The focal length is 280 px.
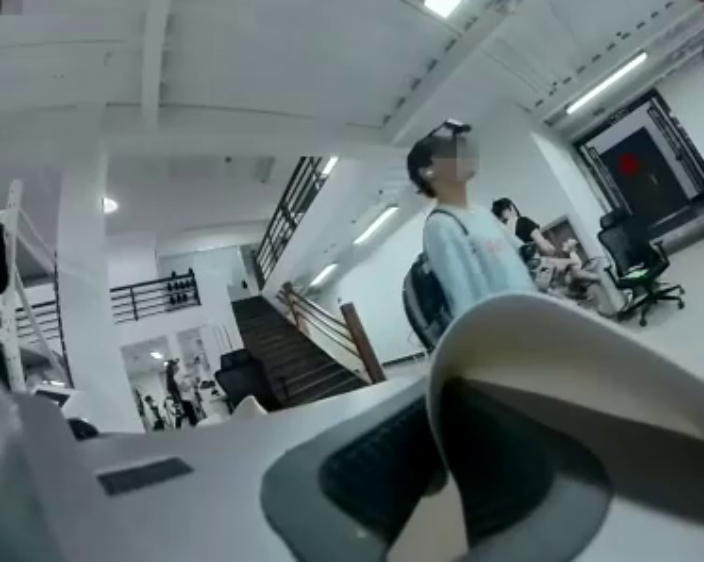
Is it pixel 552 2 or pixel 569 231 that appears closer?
pixel 552 2

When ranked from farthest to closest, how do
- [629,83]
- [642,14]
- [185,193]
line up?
1. [185,193]
2. [629,83]
3. [642,14]

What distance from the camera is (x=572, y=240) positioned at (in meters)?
2.284

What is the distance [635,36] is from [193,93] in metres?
4.619

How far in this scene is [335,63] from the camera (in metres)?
1.815

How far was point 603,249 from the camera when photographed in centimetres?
226.4

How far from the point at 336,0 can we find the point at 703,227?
18.683 feet

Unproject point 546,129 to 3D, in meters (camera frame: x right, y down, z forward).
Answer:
(2.624, -2.141, 3.006)

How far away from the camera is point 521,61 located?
2.019 meters

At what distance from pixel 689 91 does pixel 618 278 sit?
361.8 centimetres

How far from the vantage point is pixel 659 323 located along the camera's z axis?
154.1 cm

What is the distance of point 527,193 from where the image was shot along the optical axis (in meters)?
2.729

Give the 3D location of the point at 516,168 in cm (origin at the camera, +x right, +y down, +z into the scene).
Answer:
(186.8, -131.4, 278.1)

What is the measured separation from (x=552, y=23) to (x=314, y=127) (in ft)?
8.031

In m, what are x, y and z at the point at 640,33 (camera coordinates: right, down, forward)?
(3.155, -2.933, 1.423)

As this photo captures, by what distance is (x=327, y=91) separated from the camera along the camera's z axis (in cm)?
207.1

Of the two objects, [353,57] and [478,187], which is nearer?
[353,57]

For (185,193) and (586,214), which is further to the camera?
(185,193)

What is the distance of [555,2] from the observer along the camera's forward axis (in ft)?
4.333

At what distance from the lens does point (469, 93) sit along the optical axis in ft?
7.935

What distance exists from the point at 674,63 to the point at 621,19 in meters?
1.863

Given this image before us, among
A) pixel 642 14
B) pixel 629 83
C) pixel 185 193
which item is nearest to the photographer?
pixel 642 14

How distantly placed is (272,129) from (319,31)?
2.697 ft
